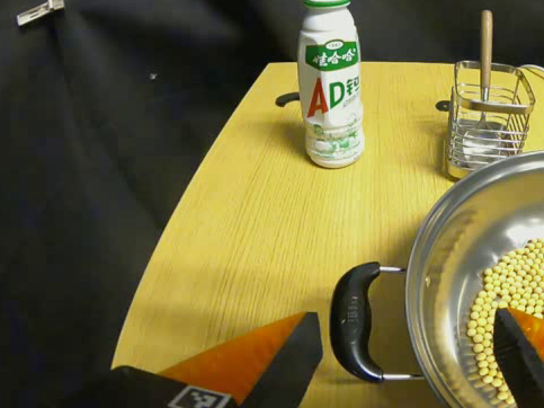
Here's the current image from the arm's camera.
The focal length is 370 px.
Q1. how far away is point (421,213) from the camera in this shot
I need it in inches. Tell me briefly.
A1. Estimated at 12.0 inches.

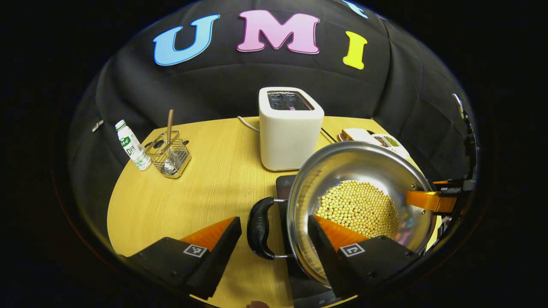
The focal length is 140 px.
Q2. how far away is the steel pot at (359,205) from the camera in this shot
I need it in inches. Tell me briefly.
A2. Estimated at 8.2 inches.

